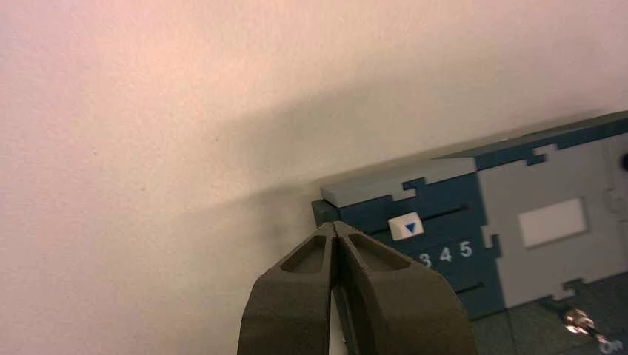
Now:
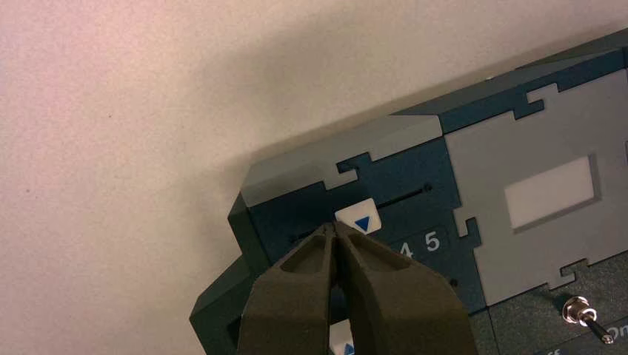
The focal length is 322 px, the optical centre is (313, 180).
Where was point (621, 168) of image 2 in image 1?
[605, 210]
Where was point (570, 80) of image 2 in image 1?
[565, 142]
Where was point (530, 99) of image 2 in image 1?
[537, 153]
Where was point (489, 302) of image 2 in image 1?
[507, 305]
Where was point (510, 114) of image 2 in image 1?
[523, 161]
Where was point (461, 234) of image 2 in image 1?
[487, 245]
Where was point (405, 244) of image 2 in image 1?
[446, 248]
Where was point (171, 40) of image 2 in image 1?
[271, 89]
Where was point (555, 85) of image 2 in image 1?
[554, 145]
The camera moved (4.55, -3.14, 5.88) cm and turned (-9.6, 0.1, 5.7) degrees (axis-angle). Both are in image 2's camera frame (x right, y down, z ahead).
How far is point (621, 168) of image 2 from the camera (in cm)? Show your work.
In image 1: (605, 210)
Lens distortion: small
Without the rotation = (605, 210) rotated by (9.6, -0.1, -5.7) degrees = (605, 127)
Disparity in y = 127 - 168 = -41 px
Pixels from centre = 127 - 180 = -53 px
Depth = (focal length × move down - pixels from centre × move ahead) / disparity = (322 × (-3.14) - (-53) × 5.88) / (-41) = (-1011.08 - (-311.64)) / (-41) = -699.44 / (-41) = 17.1 cm
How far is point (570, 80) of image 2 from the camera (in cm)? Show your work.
In image 1: (565, 142)
Lens distortion: small
Without the rotation = (565, 142) rotated by (9.6, -0.1, -5.7) degrees = (567, 60)
Disparity in y = 60 - 80 = -20 px
Pixels from centre = 60 - 180 = -120 px
Depth = (focal length × move down - pixels from centre × move ahead) / disparity = (322 × (-3.14) - (-120) × 5.88) / (-20) = (-1011.08 - (-705.6)) / (-20) = -305.48 / (-20) = 15.3 cm
